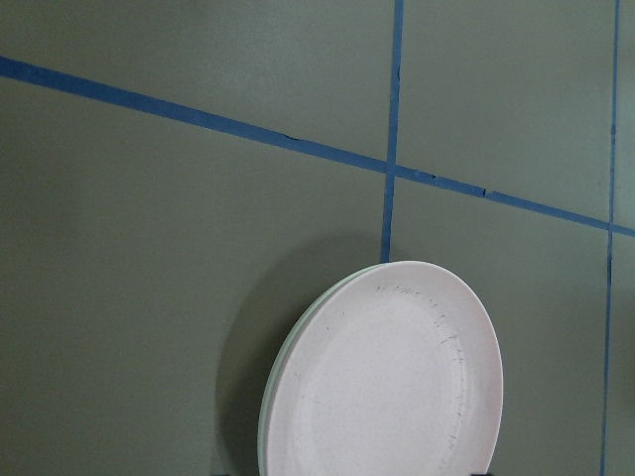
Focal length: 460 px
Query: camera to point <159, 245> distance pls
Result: 27.9 centimeters
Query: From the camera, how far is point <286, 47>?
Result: 33.1 centimeters
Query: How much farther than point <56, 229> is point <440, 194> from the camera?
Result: 17.0 centimeters
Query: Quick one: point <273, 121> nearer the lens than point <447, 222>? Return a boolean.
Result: true
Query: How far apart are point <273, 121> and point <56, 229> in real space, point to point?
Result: 15.4 centimeters
